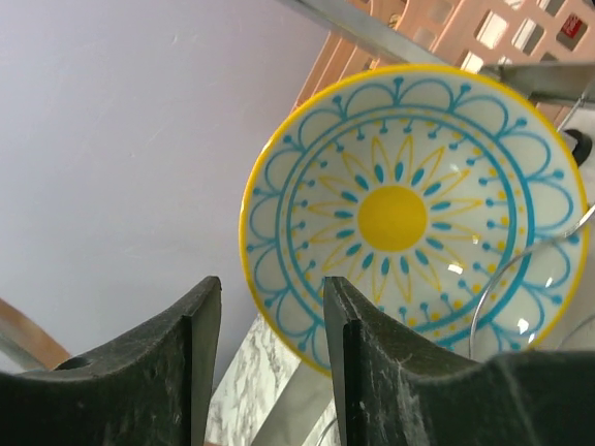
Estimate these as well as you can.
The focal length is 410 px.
Camera-to-spot at pixel (401,83) range, in cm? -> 14.3 centimeters
Estimate depth: the spot at pixel (444,41). Report lengths in cm. -> 20.6 centimeters
Determine the additional camera distance of the spot at pixel (101,218) over the spot at pixel (345,284). Report lengths in cm. -> 43.8 centimeters
